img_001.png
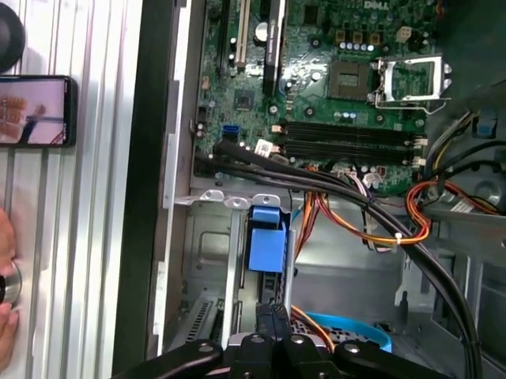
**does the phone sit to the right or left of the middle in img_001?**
Left.

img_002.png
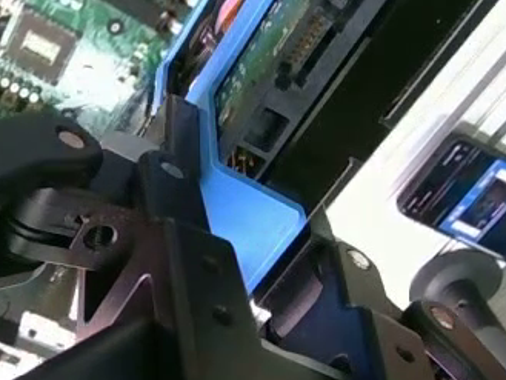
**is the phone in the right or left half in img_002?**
Right.

